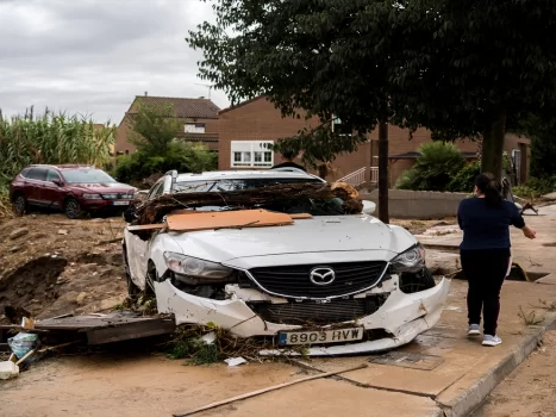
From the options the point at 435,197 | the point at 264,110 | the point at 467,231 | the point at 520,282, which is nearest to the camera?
the point at 467,231

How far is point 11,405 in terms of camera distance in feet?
15.5

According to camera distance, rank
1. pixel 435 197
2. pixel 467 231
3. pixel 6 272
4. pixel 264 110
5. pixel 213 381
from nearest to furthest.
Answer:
pixel 213 381 < pixel 467 231 < pixel 6 272 < pixel 435 197 < pixel 264 110

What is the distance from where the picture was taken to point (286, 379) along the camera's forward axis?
529cm

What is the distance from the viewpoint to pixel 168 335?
6065 mm

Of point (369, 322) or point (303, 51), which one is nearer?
point (369, 322)

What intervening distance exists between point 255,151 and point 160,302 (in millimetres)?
45239

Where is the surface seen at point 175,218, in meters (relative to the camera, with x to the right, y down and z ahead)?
(-0.94, 0.09, 6.86)

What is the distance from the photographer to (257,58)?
1095 cm

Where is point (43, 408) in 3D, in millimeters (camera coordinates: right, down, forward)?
(-1467, 1247, 4671)

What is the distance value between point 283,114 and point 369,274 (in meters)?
6.90

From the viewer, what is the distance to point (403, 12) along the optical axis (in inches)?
367

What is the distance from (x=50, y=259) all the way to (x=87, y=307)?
5.08 meters

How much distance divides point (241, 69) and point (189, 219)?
535cm

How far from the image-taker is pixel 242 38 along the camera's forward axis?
11621 millimetres

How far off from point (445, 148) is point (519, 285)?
26310mm

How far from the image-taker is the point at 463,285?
1015cm

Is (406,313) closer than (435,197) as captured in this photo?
Yes

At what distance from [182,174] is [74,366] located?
10.4 ft

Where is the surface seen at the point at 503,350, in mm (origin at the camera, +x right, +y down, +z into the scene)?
(1898, 1200, 6272)

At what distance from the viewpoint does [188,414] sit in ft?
14.8

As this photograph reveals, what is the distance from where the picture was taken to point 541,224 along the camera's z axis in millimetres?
21446

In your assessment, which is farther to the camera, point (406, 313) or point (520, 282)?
point (520, 282)
